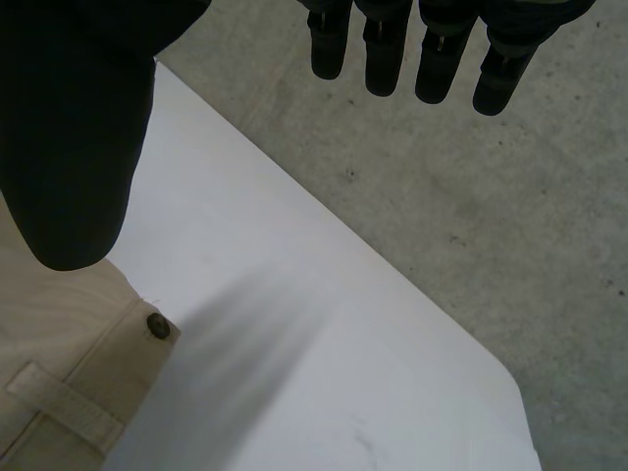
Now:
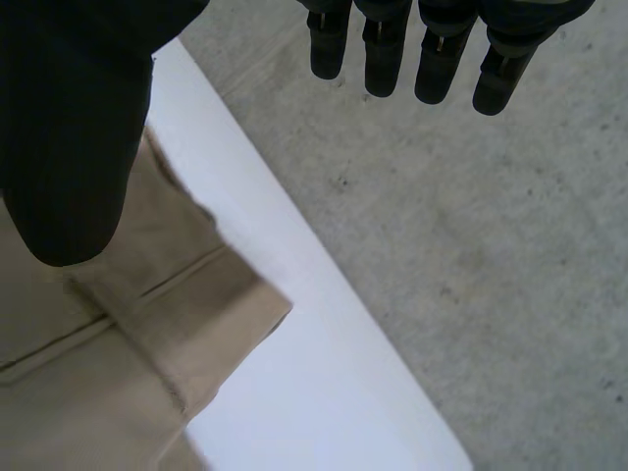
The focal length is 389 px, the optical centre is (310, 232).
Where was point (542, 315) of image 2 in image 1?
[537, 239]
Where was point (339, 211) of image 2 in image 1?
[353, 196]
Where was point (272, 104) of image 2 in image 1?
[281, 127]
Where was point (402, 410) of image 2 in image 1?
[430, 336]
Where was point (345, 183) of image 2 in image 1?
[352, 173]
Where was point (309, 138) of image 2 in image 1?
[316, 146]
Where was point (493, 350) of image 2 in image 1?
[504, 277]
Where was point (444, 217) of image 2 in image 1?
[437, 180]
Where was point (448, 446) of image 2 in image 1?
[482, 360]
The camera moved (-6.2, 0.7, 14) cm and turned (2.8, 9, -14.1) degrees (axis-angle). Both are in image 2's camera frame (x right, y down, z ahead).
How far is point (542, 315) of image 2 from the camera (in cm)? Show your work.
In image 1: (537, 239)
Lens distortion: small
With the camera's turn undone = (537, 239) rotated by (-2.8, -9, 14.1) degrees = (453, 301)
Disparity in x = 453 − 542 = -89 px
Pixels from centre = 453 − 310 = 143 px
Depth = (focal length × move right − pixels from centre × move ahead) / disparity = (389 × (-6.2) − 143 × 14) / (-89) = (-2411.8 − 2002) / (-89) = -4413.8 / (-89) = 49.6 cm
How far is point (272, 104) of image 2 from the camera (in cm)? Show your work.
In image 1: (281, 127)
Lens distortion: small
With the camera's turn undone = (281, 127) rotated by (-2.8, -9, 14.1) degrees = (244, 134)
Disparity in y = 134 − 104 = 30 px
Pixels from centre = 134 − 232 = -98 px
Depth = (focal length × move down − pixels from centre × move ahead) / disparity = (389 × 0.7 − (-98) × 14) / 30 = (272.3 − (-1372)) / 30 = 1644.3 / 30 = 54.8 cm
